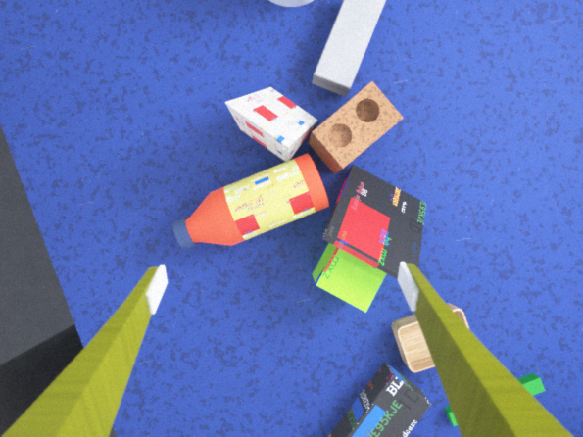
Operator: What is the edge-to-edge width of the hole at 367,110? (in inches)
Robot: Roughly 1 inch
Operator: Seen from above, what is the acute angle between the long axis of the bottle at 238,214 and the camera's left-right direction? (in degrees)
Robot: Roughly 22 degrees
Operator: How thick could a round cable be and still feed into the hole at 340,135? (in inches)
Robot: Roughly 1 inch
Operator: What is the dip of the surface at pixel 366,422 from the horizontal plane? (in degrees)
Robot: Roughly 0 degrees
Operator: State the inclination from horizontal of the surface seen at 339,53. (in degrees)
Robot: Roughly 0 degrees
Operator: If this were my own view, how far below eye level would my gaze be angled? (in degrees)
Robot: Roughly 88 degrees
